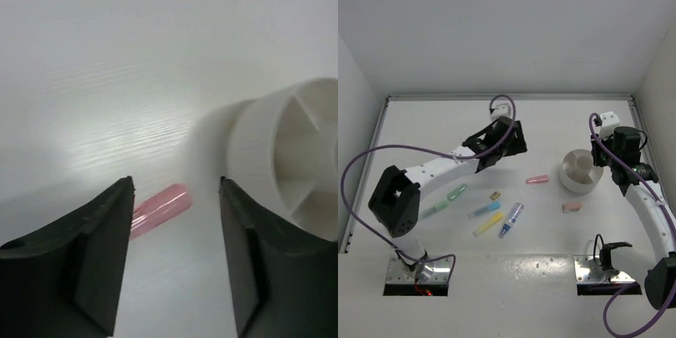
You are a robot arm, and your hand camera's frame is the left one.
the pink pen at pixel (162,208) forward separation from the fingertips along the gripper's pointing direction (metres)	0.068
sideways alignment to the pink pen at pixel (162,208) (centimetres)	left: 1.9
